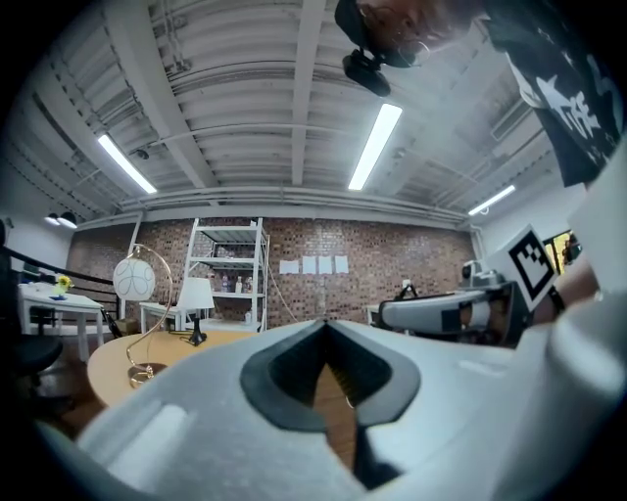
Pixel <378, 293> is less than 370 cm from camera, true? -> Yes.
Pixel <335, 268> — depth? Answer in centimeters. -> ~220.8 cm.
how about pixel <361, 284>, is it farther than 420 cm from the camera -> No.
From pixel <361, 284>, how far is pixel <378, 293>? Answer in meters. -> ~0.340 m.
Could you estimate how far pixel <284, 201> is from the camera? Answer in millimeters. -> ~2108 mm.
